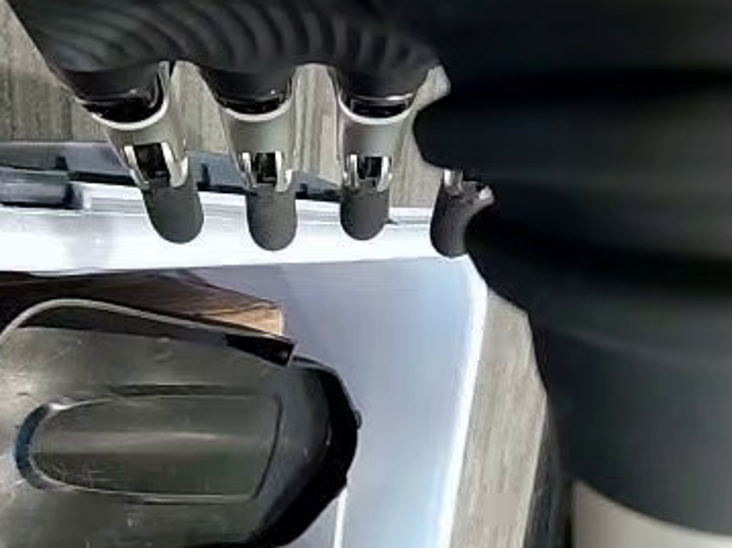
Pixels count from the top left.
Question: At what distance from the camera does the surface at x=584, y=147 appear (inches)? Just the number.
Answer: 2.1

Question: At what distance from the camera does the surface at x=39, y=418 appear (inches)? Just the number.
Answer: 9.2

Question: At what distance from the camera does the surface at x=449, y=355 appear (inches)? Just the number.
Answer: 15.7

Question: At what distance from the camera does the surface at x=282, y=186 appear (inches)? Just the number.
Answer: 6.9

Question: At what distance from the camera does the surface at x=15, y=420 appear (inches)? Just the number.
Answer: 8.9

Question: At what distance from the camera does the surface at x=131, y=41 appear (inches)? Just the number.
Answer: 3.4

